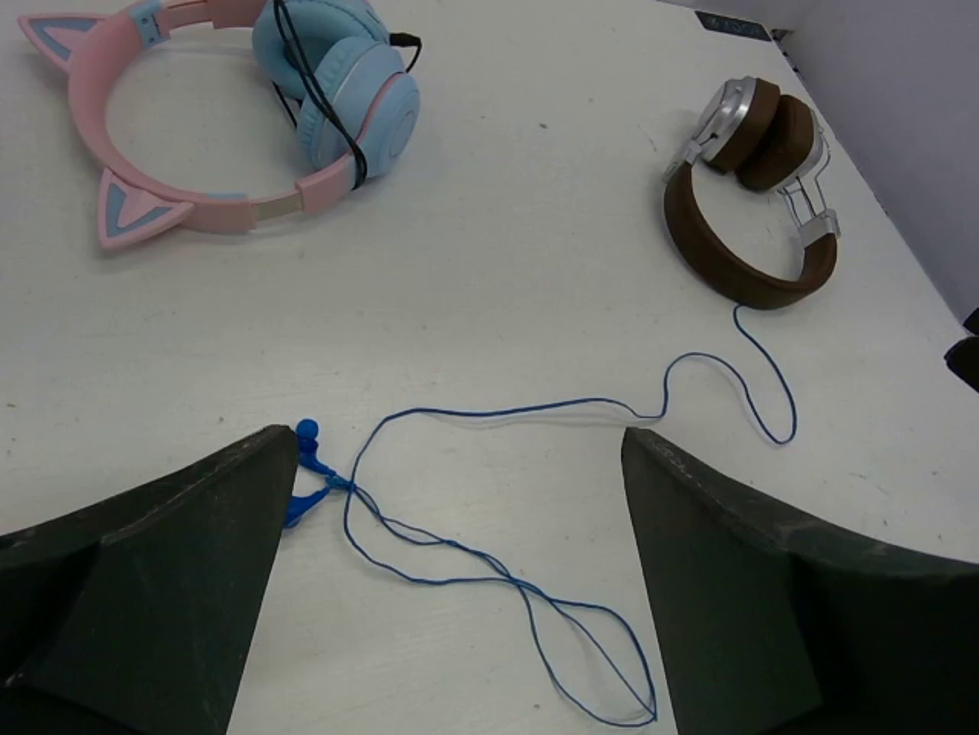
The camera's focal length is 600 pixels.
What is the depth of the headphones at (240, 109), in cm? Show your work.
Real size ~ 19.6 cm
Edge pixels: (79, 131), (416, 87)
Size in the image = sqrt((416 - 79)**2 + (131 - 87)**2) = 340 px
Distance = focal length * real size / size in the image = 600 * 19.6 / 340 = 34.6 cm
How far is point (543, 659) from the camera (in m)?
0.314
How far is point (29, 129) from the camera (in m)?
0.356
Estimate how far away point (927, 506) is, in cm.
45.5
